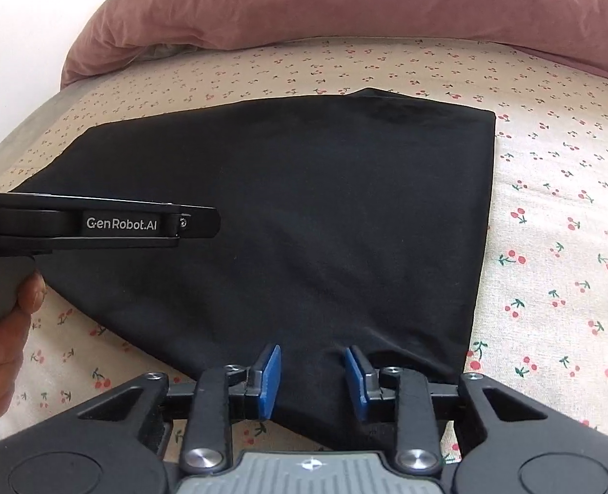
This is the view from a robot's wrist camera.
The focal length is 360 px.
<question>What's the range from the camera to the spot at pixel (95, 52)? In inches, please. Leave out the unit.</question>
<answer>24.7</answer>
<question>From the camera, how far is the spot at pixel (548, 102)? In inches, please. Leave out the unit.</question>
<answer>12.9</answer>
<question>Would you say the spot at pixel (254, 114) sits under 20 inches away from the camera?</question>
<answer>yes</answer>
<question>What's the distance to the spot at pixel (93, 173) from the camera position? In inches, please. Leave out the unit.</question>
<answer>13.3</answer>
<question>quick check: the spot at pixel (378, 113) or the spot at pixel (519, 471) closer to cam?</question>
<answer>spot at pixel (519, 471)</answer>
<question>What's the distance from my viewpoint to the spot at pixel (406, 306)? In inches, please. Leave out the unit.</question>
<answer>7.1</answer>
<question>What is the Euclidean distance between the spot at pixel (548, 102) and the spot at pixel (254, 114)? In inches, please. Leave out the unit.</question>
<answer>13.0</answer>
